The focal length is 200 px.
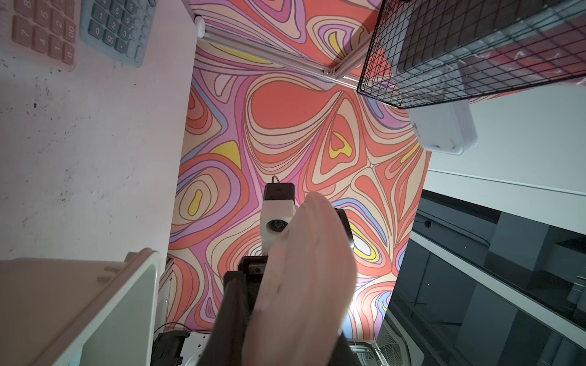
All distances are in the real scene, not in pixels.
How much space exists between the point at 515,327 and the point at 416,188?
1.814m

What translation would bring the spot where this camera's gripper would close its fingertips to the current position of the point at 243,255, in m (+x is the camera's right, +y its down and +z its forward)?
(-0.193, 0.217, 0.684)

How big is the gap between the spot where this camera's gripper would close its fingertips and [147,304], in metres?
0.226

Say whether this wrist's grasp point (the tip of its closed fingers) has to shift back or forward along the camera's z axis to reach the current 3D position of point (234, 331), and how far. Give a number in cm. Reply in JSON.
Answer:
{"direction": "back", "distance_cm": 2.2}

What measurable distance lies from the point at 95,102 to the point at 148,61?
144mm

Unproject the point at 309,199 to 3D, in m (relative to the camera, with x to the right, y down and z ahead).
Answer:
(0.008, 0.009, 0.104)

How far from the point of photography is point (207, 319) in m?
0.801

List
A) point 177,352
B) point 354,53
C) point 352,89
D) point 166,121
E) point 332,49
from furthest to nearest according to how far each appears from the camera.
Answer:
point 352,89 > point 332,49 > point 354,53 > point 166,121 > point 177,352

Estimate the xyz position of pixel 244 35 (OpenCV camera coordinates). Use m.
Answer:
(-0.153, -0.417, 0.632)

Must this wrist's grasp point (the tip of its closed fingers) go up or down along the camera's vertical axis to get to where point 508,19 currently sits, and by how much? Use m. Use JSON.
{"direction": "up", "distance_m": 0.149}

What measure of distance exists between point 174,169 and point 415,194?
89.5cm

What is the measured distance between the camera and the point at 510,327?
1.632 metres

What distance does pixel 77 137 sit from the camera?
0.260 metres

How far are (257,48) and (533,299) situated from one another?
6.989 feet

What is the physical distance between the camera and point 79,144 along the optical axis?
26.4cm

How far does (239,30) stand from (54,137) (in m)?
0.544

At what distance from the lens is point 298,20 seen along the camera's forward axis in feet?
1.670

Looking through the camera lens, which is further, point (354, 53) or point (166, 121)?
point (354, 53)

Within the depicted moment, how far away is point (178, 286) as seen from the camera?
30.00 inches

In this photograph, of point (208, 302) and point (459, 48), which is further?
point (208, 302)

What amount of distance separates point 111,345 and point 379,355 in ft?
1.054

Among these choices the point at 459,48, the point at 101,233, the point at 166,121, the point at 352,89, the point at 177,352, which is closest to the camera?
the point at 177,352

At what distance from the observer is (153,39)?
380 mm

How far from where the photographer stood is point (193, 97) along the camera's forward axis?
2.202 feet

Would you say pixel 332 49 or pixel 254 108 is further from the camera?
pixel 254 108

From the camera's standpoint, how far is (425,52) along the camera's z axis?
0.648ft

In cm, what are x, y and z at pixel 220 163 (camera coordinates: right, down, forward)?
(-25.7, -5.6, 71.6)
